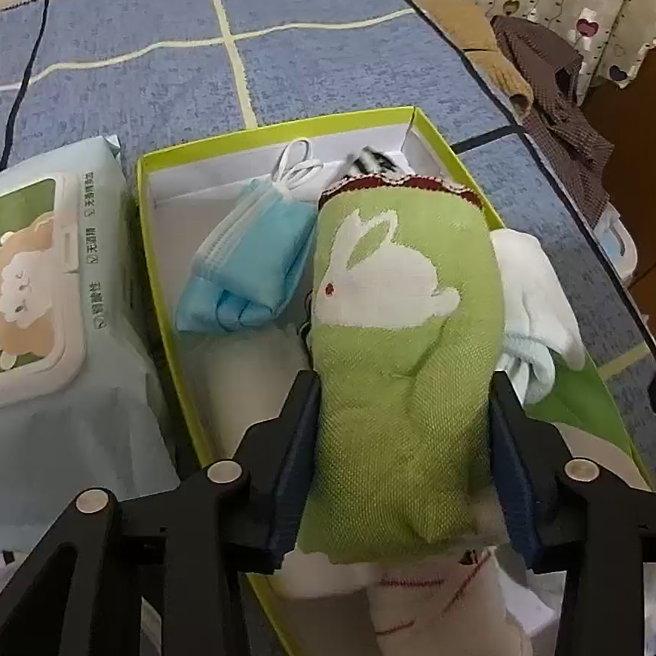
Carrying the green towel at pixel (407,331) to the green-rimmed box at pixel (188,183) means a horizontal move to the left in the frame.
Moving the blue face mask at pixel (246,270) over to the green towel at pixel (407,331) requires a horizontal shift in the frame to the right.
Judged by distance to the camera, the green-rimmed box at pixel (188,183) versus the green towel at pixel (407,331) is farther.
The vertical direction in the picture that takes the green-rimmed box at pixel (188,183) to the green towel at pixel (407,331) is down.
